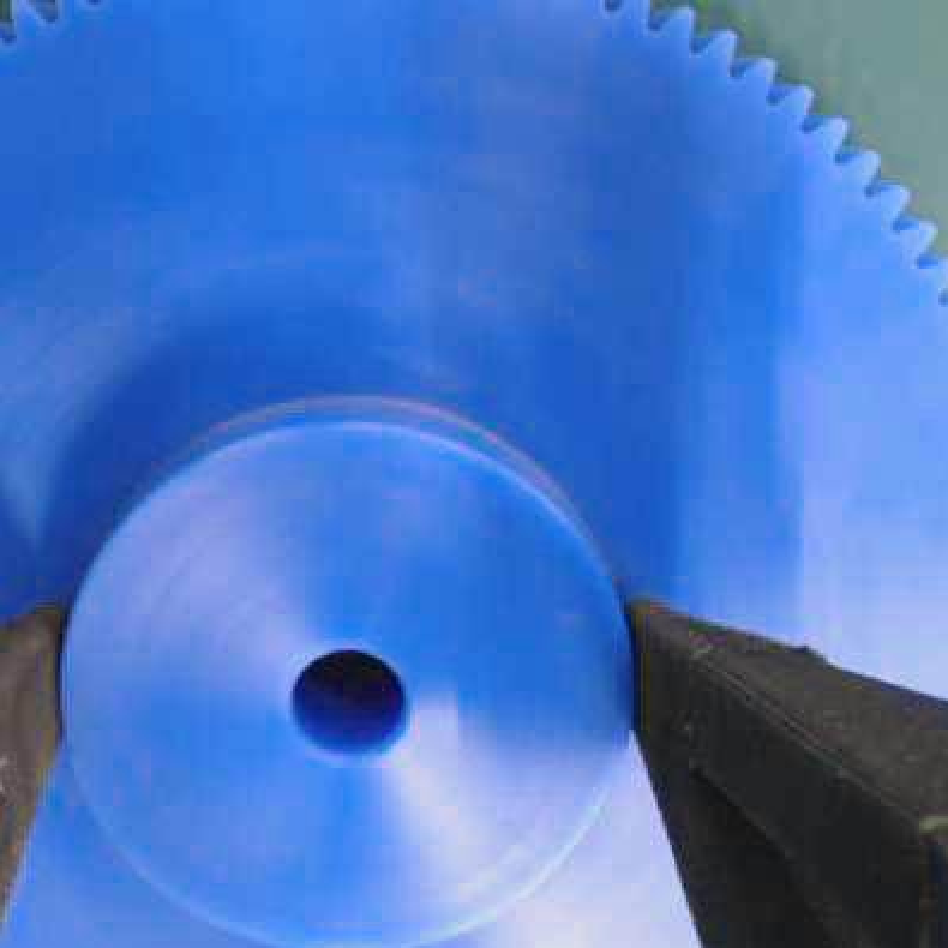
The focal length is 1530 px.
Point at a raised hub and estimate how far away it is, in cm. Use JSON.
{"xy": [351, 819], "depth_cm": 16.5}
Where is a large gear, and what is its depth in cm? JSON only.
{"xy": [375, 315], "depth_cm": 15.9}
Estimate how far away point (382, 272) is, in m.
0.158
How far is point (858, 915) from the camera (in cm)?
10.1
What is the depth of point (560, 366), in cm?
16.1
